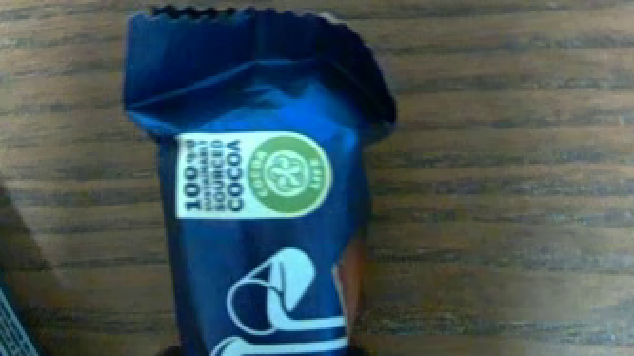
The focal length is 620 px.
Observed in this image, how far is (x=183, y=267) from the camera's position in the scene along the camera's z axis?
7.1 centimetres

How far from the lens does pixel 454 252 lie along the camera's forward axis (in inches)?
3.87

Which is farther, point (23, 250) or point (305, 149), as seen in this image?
point (23, 250)

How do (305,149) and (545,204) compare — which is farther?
(545,204)

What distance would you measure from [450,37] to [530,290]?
0.041 m

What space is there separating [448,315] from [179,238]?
4.8 cm

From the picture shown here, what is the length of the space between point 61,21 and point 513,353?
0.292 feet

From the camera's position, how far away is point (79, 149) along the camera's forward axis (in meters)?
0.099

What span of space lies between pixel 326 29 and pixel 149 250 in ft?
0.159

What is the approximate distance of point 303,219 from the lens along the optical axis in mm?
70

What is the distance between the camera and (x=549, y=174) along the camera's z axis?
97mm

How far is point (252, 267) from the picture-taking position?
7.0cm

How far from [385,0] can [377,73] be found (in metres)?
0.022

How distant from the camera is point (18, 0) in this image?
97 mm

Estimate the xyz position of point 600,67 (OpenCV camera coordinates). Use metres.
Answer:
(0.042, -0.016, 0.095)

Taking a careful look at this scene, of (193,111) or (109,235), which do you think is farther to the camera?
(109,235)

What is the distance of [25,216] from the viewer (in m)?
0.100

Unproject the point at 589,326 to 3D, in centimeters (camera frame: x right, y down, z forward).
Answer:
(4.1, 2.3, 9.9)

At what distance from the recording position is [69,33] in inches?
3.83

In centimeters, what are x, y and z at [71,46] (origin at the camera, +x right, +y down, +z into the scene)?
(-4.0, -2.2, 9.7)
